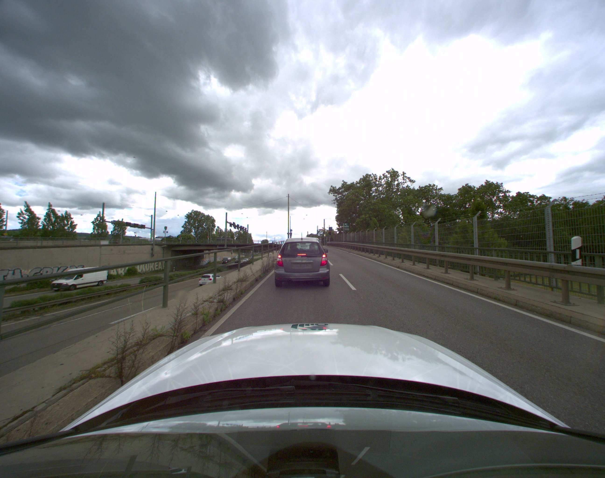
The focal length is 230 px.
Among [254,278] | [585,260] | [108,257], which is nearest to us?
[585,260]

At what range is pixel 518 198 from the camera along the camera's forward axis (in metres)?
50.6

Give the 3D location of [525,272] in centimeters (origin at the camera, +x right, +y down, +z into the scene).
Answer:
(518, 81, 536)

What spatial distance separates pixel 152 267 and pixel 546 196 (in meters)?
96.5

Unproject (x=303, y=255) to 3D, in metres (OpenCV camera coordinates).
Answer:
(-0.11, 0.54, 6.86)

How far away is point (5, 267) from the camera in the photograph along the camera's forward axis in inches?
1011

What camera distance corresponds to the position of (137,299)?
837 inches

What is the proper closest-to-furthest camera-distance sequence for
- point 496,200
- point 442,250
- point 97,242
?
point 442,250, point 97,242, point 496,200

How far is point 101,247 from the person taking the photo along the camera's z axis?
3814cm

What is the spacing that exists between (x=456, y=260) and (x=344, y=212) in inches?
1209

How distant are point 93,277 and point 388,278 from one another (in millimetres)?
38809

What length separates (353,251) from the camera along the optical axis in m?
22.9

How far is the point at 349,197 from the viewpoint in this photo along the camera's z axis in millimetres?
35428

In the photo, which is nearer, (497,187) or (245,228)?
(497,187)

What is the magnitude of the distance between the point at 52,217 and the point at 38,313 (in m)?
45.6

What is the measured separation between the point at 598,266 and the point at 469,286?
96.2 inches

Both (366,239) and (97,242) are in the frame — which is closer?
(366,239)

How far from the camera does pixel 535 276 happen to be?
611cm

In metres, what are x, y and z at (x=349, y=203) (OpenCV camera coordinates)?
(6.69, -5.19, 35.30)

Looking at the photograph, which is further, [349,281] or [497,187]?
[497,187]

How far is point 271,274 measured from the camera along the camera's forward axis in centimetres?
965

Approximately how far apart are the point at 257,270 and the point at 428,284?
661 centimetres

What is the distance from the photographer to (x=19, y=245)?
32.2 m
